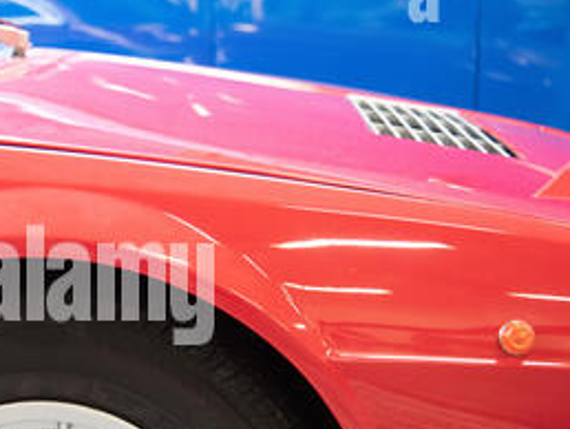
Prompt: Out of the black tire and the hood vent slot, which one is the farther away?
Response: the hood vent slot

